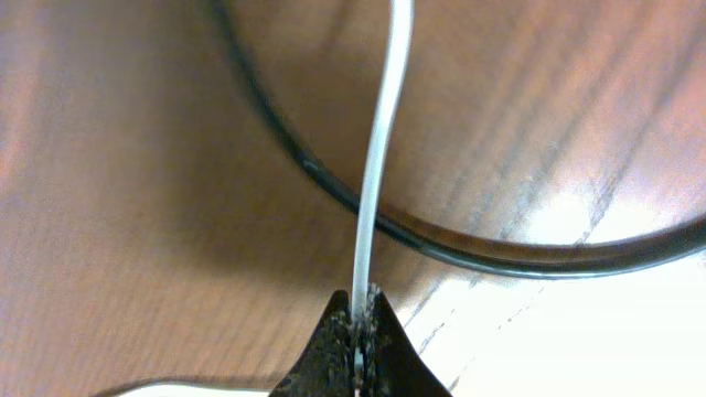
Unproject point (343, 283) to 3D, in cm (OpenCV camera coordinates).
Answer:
(-0.2, 2.7, 11.3)

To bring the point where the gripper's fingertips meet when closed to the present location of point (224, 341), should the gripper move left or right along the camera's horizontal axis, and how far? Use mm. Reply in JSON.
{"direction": "left", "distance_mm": 44}

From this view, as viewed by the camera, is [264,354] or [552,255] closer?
[552,255]

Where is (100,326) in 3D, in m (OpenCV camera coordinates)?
(-0.095, 0.050, 0.135)

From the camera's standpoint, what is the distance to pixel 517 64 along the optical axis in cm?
9.1

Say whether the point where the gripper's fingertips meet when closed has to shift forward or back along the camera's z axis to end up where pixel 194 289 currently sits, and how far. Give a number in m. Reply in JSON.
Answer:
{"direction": "forward", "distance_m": 0.029}

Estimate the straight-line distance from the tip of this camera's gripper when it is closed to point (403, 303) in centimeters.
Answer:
2.3

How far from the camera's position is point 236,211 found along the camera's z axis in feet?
0.374

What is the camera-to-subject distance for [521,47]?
90 millimetres

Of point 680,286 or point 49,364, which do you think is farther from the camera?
point 49,364

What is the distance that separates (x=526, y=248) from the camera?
0.100 meters

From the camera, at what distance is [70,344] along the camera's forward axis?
140 millimetres

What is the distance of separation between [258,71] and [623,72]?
9.5 centimetres

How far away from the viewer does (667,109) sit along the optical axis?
87mm

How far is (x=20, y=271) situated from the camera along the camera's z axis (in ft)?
0.447

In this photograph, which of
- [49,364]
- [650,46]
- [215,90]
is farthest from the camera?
[49,364]

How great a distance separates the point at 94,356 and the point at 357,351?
12.7 centimetres

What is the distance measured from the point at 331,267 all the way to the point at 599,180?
7.8cm

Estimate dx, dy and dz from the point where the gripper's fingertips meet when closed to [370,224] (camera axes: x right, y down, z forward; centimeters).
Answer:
(0.6, -2.7, 1.1)

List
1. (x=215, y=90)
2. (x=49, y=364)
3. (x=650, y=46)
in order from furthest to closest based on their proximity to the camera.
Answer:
(x=49, y=364) > (x=215, y=90) > (x=650, y=46)

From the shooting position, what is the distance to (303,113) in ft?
0.339

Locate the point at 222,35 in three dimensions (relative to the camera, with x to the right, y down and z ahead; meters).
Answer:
(-0.037, -0.046, 0.103)

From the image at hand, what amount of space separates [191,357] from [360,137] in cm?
10.2

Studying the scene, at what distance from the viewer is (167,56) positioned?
0.351 ft

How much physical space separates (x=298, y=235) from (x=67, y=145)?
8.5 cm

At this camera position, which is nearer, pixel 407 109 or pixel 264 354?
pixel 407 109
